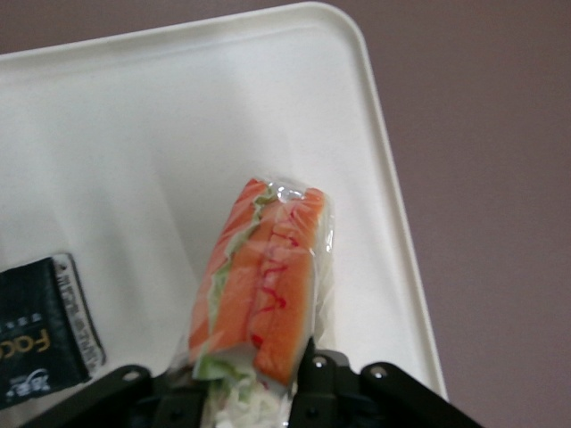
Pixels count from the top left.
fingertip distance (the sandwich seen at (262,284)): 0.05 meters
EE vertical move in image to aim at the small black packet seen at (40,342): down
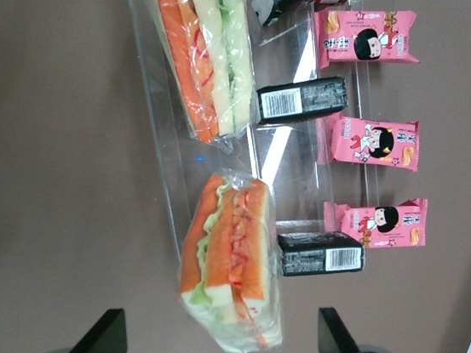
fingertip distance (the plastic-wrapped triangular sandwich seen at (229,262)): 0.03 meters
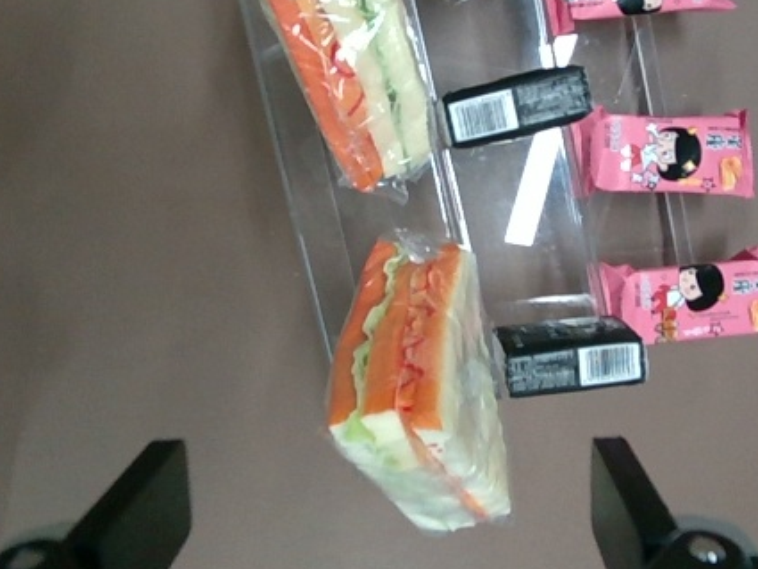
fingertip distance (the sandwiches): 0.09 meters
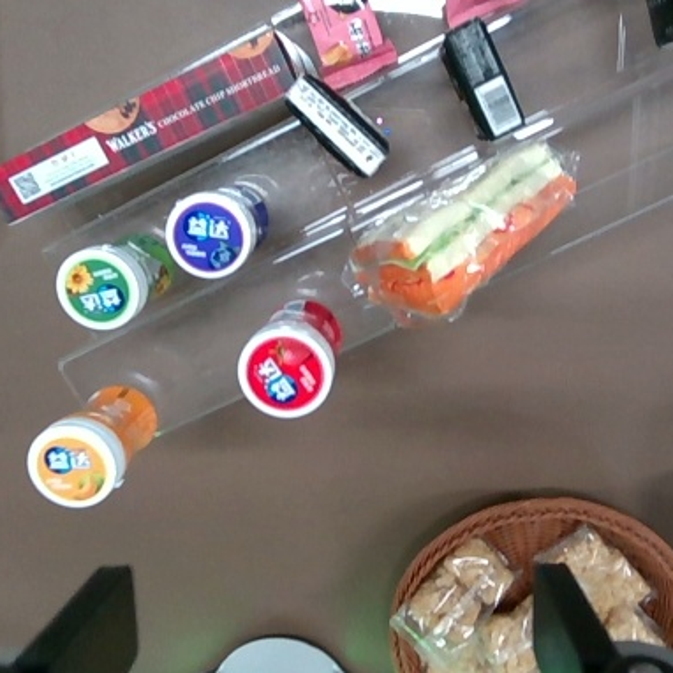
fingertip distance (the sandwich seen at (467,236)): 0.24 meters
